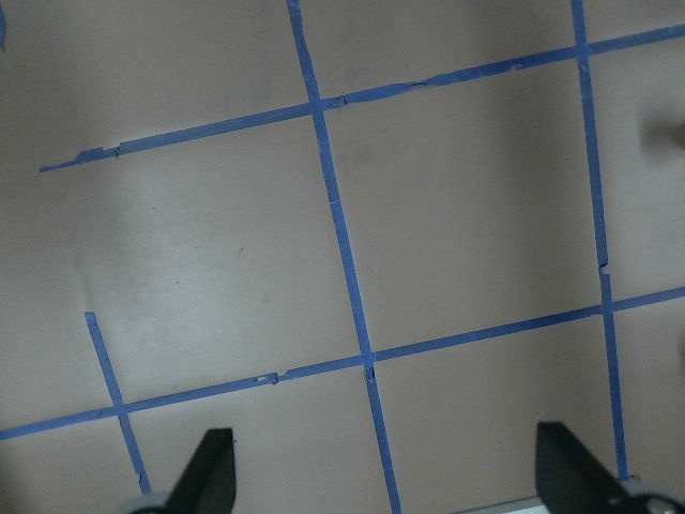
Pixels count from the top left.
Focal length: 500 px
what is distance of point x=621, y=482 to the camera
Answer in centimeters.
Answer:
The camera is separated from point x=621, y=482 by 52.1 cm.
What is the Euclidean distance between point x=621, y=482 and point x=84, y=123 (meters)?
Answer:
The segment joining point x=621, y=482 and point x=84, y=123 has a length of 0.633 m.
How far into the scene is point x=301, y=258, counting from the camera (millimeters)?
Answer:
Seen from the camera, point x=301, y=258 lies at a depth of 463 mm.
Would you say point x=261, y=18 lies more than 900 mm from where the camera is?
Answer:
no
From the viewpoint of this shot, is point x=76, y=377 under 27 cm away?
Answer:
no
